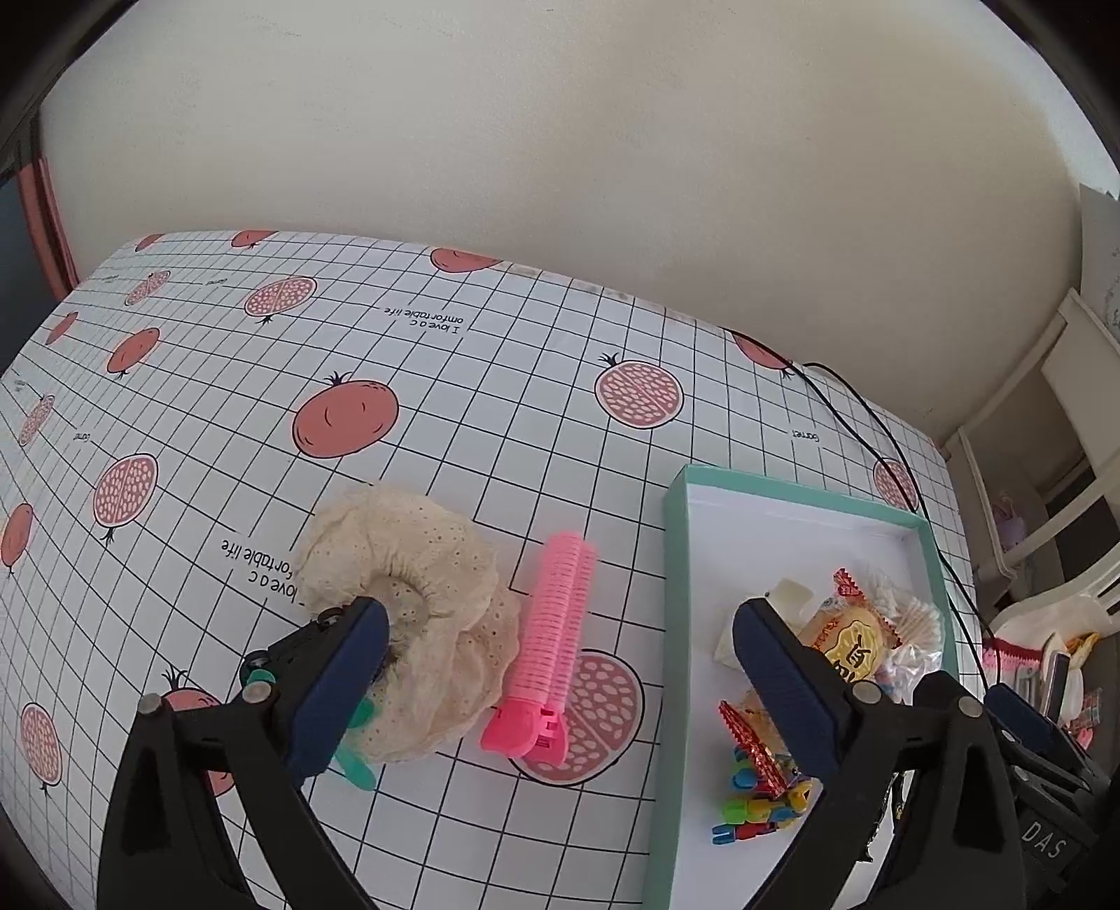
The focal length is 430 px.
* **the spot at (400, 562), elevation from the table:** 2.3 cm
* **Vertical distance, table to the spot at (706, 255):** 3.5 cm
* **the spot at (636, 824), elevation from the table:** 0.0 cm
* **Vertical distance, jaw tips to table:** 7.6 cm
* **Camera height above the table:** 20.4 cm
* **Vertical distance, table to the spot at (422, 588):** 1.8 cm
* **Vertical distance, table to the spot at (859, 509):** 2.4 cm
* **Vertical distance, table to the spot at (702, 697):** 0.0 cm
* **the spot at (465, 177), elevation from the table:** 5.4 cm
